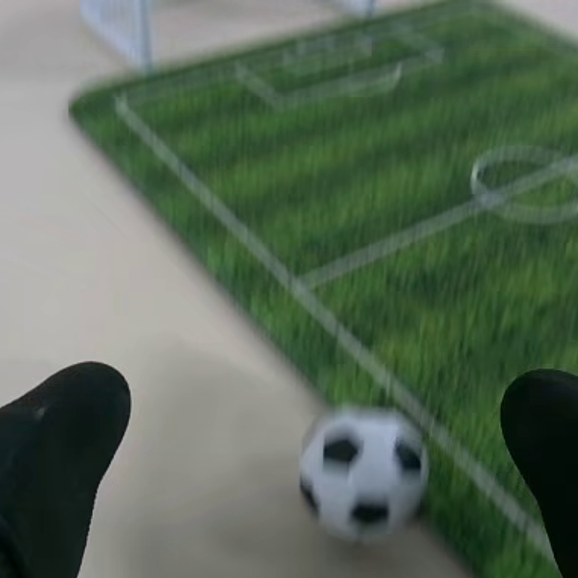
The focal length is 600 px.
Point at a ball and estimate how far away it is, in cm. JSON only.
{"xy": [364, 472], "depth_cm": 10.2}
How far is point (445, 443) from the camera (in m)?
0.115
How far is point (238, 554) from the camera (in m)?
0.100
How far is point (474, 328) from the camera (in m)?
0.134
